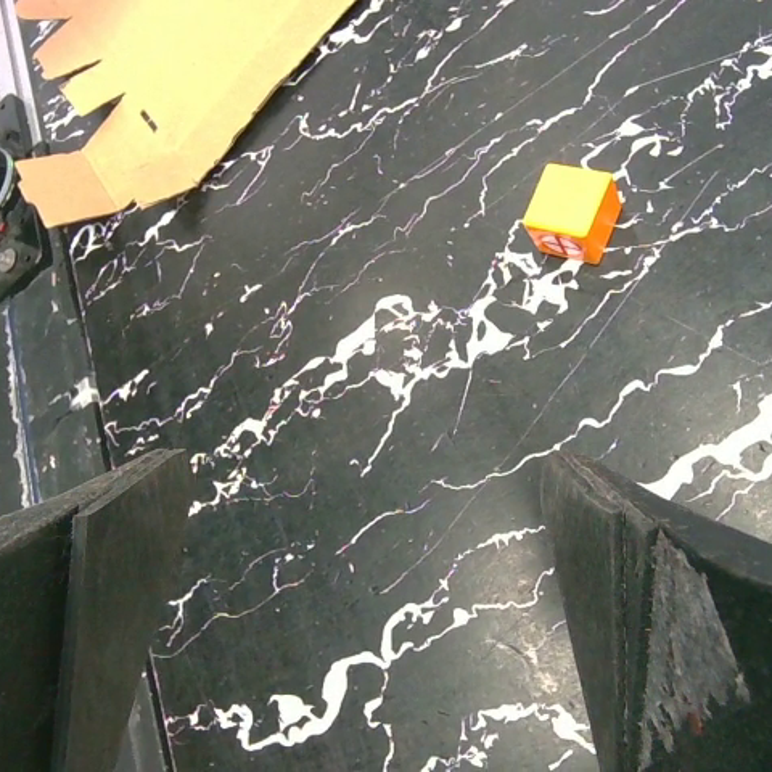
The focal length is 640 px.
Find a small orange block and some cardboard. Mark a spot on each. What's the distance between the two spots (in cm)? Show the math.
Small orange block: pixel (571, 217), depth ≈ 25.4 cm
Cardboard: pixel (192, 65), depth ≈ 44.3 cm
Gap across the image ≈ 26.8 cm
Depth gap = 44.3 - 25.4 = 18.9 cm
Distance = sqrt(gap across the image^2 + depth gap^2) = sqrt(26.8^2 + 18.9^2) = 32.8 cm
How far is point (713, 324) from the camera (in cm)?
24.8
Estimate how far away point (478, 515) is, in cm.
27.4
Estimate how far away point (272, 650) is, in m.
0.306
